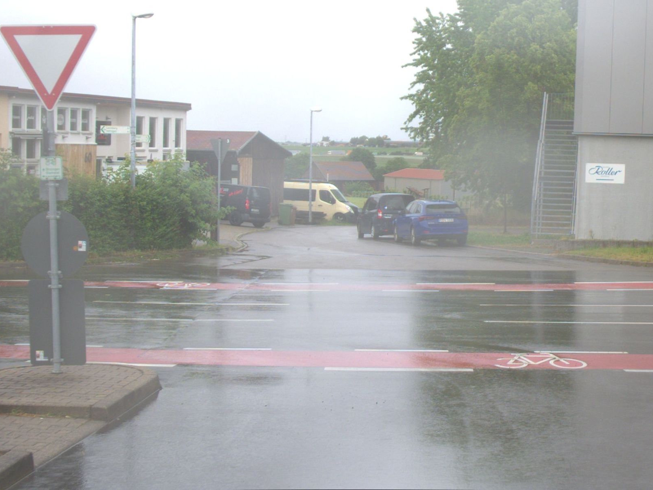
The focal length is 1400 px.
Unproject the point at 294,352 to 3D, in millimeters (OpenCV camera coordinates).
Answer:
(-364, 1208, 15792)

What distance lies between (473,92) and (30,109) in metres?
27.9

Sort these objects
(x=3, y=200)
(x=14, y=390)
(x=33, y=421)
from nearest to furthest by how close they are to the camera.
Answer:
(x=33, y=421)
(x=14, y=390)
(x=3, y=200)

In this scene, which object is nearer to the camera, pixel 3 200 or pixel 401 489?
pixel 401 489

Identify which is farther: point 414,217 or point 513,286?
point 414,217

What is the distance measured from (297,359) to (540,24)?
2302 inches

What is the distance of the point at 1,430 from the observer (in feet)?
32.5

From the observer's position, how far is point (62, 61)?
39.4 feet

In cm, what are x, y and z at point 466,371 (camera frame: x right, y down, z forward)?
(143, 128, 1427)

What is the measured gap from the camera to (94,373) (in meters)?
12.4

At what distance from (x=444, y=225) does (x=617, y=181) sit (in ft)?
18.3

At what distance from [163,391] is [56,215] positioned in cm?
2167

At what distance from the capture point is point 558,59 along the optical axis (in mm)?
70312

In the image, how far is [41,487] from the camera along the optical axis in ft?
26.1

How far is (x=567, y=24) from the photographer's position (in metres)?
72.1

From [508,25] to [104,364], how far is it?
5966cm

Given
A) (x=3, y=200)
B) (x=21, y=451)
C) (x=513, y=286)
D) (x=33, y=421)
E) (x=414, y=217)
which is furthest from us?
(x=414, y=217)

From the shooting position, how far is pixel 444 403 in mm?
11818

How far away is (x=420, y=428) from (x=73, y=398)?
2797 millimetres

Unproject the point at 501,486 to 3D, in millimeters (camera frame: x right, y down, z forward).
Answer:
(1017, 1390, 8114)

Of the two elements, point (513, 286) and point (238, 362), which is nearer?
point (238, 362)

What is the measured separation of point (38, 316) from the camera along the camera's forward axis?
3253 cm

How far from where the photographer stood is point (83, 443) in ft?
31.2
